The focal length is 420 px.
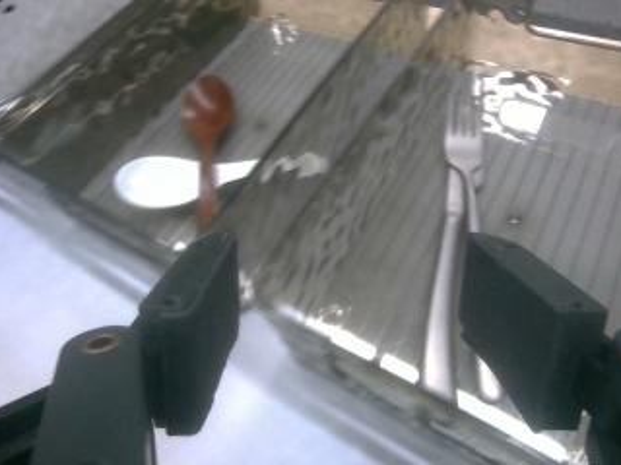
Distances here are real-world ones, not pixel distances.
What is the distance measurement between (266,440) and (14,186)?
0.27 metres

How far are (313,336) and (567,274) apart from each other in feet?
0.50

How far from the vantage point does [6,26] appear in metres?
0.36

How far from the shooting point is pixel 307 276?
203 mm

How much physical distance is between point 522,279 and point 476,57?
27.9cm

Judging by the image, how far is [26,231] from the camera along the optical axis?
29.4 cm

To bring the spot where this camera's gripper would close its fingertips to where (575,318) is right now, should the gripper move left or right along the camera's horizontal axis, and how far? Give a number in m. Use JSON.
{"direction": "right", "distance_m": 0.034}

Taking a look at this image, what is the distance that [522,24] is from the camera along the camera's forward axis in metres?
0.28

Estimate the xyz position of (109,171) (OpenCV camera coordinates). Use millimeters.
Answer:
(-147, -45, 308)

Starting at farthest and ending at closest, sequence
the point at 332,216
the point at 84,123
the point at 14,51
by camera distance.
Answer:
the point at 14,51
the point at 84,123
the point at 332,216

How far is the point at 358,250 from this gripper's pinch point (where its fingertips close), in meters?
0.13

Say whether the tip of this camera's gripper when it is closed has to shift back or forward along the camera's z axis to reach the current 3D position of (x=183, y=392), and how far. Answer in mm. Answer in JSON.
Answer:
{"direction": "back", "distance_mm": 43}

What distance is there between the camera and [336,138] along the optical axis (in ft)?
0.82

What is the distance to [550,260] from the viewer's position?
225mm

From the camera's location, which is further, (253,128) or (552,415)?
(253,128)

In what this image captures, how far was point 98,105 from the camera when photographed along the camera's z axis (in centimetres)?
28.2

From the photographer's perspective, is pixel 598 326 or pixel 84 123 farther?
pixel 84 123

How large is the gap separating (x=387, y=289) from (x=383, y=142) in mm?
79

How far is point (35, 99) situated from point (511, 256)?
272mm

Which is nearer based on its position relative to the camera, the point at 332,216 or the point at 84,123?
the point at 332,216

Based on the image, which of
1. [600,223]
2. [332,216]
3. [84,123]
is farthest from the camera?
[84,123]

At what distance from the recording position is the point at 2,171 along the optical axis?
328 millimetres

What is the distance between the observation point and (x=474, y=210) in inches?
9.71

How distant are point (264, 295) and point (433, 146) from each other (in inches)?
6.74

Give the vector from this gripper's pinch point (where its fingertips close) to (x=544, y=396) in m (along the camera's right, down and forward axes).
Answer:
(0.031, 0.022, -0.040)

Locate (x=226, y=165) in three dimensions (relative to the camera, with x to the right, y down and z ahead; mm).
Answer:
(-55, -44, 275)

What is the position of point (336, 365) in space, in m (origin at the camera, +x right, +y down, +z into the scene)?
(0.010, 0.053, 0.167)
